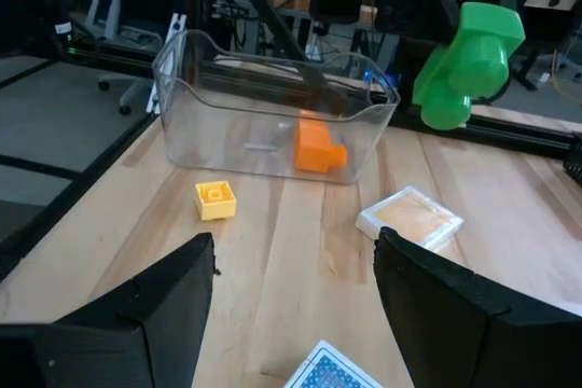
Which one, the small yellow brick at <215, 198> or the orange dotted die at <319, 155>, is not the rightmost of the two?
the small yellow brick
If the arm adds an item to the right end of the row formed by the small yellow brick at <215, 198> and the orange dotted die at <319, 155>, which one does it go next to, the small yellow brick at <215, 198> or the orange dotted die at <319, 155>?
the orange dotted die
